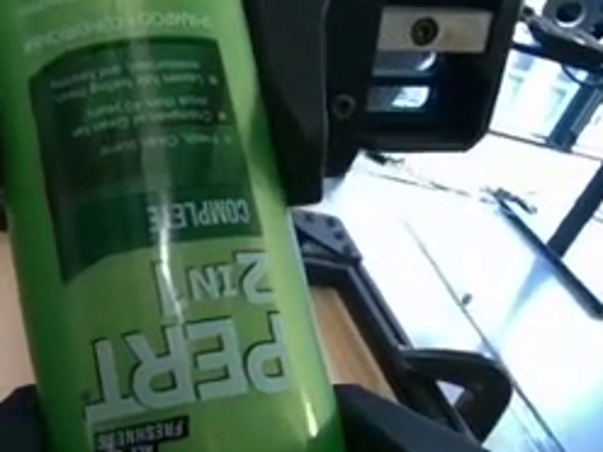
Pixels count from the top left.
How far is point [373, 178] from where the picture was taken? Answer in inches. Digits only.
133.2
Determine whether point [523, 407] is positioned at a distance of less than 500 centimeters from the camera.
yes
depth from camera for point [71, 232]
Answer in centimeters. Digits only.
9.3
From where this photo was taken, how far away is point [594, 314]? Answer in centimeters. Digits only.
302.6
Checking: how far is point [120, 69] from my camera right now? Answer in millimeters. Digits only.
99
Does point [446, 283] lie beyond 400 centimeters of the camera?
no
